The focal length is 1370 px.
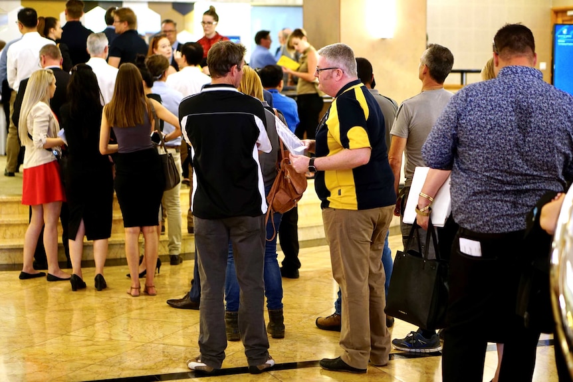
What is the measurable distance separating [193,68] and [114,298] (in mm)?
3845

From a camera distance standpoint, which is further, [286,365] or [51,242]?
[51,242]

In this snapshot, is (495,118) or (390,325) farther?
(390,325)

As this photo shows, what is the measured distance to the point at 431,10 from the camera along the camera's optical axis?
2864cm

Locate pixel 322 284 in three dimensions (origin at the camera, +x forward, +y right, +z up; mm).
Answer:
(11141, 289, -763)

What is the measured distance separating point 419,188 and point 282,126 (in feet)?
5.47

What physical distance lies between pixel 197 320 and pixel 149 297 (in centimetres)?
134

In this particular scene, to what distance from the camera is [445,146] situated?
16.6 ft

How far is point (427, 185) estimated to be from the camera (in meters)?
5.70

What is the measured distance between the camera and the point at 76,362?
7598mm

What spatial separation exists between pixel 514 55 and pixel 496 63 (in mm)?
191

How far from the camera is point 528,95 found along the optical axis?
4.78m

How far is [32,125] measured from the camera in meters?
11.0

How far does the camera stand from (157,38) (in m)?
15.1

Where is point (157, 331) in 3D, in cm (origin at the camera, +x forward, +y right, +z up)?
(871, -82, -90)

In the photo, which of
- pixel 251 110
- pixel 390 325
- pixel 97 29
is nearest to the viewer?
pixel 251 110

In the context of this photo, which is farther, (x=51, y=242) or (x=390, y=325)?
(x=51, y=242)

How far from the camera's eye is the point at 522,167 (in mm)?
4793

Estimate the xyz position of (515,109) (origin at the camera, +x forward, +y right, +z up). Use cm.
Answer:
(478, 80, 29)

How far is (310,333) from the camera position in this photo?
8.60 metres

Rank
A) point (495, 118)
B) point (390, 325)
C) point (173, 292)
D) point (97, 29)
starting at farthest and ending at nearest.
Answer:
point (97, 29)
point (173, 292)
point (390, 325)
point (495, 118)

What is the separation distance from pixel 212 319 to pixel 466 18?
75.1 ft

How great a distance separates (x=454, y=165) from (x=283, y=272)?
6.63 m
